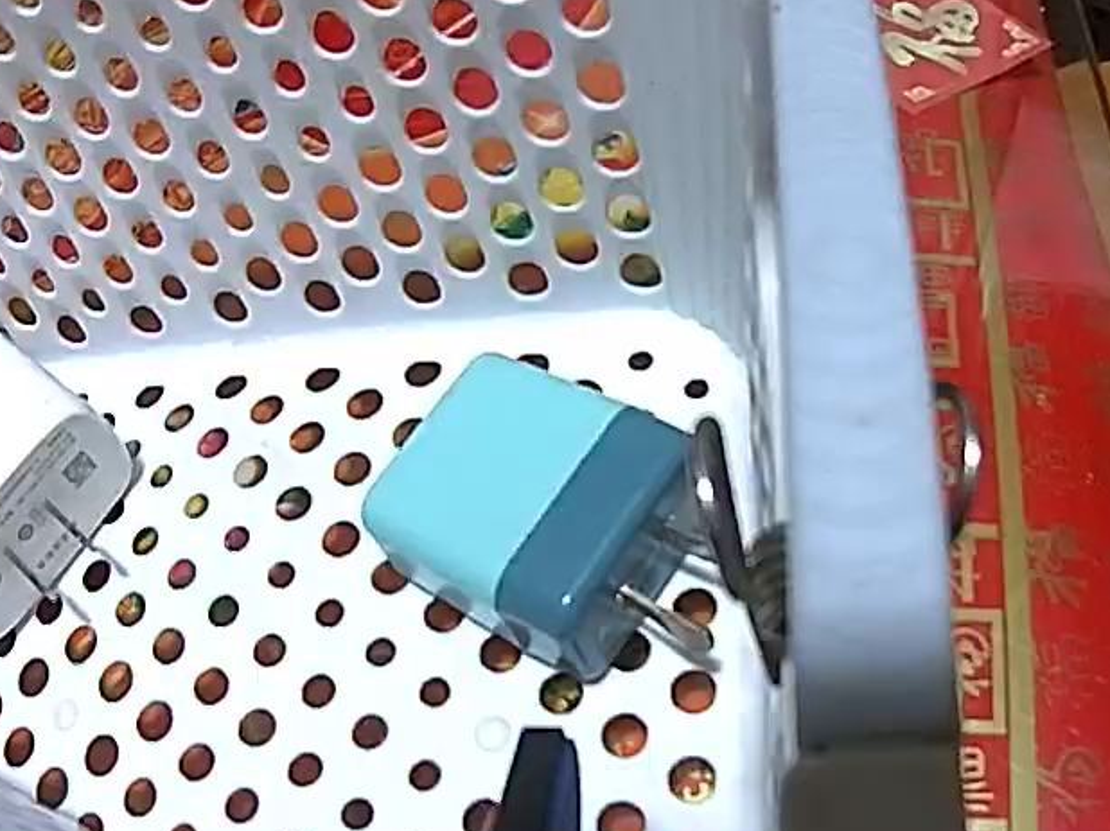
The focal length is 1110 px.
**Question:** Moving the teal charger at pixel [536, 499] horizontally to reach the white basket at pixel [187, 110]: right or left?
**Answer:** Left

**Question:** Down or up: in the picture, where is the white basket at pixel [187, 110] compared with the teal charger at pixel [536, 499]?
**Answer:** Up

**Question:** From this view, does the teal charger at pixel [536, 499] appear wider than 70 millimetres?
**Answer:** No

